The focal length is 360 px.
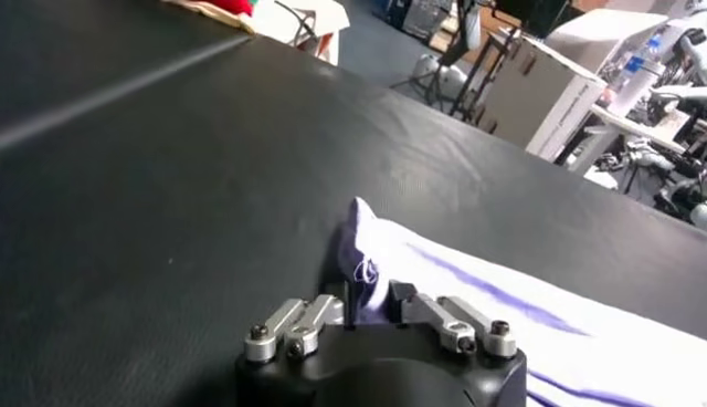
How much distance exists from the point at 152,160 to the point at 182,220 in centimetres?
6.8

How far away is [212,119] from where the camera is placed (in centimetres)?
35.3

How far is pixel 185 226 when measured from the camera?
251 mm

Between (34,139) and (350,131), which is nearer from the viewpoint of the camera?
(34,139)

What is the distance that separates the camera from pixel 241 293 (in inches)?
9.02

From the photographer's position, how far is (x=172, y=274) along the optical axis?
222 mm

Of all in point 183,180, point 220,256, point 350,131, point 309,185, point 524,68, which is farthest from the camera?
point 524,68

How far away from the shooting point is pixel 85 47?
1.211ft

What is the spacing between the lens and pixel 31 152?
9.85 inches

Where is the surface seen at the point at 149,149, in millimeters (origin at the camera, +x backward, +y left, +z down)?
(-293, 166, -45)

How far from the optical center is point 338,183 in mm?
349

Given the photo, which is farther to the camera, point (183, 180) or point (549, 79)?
point (549, 79)

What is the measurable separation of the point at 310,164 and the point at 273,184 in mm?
53

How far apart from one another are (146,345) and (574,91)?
5.170 ft

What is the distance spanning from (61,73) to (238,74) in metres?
0.174

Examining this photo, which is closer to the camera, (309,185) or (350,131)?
(309,185)

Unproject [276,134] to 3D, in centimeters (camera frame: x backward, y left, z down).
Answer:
(-37.4, 8.0, -7.3)

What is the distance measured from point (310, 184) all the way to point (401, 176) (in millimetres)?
110

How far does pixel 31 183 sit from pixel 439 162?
1.248ft

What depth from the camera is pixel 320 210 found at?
1.021ft

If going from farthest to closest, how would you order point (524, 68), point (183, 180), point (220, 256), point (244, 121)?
point (524, 68) > point (244, 121) > point (183, 180) > point (220, 256)

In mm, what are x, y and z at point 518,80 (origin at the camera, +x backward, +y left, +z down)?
(-1625, -741, -561)

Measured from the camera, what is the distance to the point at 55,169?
247mm
